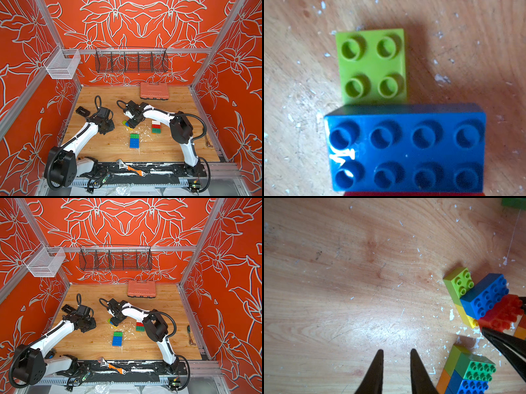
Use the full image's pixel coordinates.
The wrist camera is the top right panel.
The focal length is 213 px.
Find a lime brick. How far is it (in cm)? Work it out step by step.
Position in the image: (370, 64)
Edges: (338, 69), (406, 65)
Size in pixels = √((406 - 338)² + (69 - 65)²) = 68 px
Actual size ≈ 3.1 cm
Depth = focal length × actual size / size in pixels = 213 × 3.1 / 68 = 9.7 cm
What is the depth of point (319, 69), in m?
0.124
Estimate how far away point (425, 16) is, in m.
0.113
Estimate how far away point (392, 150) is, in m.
0.080
